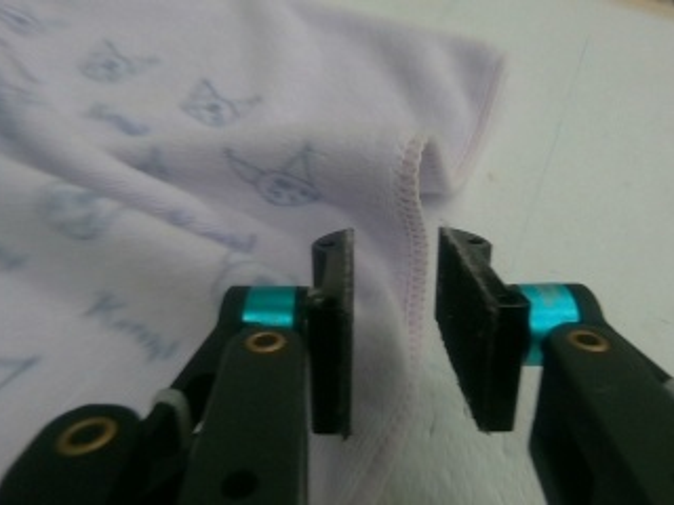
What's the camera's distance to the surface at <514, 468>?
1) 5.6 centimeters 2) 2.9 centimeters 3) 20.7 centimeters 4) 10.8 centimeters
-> 4)
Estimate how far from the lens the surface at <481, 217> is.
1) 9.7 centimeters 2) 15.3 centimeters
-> 2)
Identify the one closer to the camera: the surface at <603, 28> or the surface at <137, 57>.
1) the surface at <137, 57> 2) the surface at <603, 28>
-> 1)
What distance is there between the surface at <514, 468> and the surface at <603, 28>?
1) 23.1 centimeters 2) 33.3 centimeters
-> 1)
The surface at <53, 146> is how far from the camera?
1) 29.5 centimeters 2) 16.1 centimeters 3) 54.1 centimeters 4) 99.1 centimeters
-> 2)
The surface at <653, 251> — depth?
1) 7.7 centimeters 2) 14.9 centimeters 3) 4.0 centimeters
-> 2)
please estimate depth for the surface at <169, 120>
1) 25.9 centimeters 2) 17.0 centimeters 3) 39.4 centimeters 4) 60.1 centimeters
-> 2)
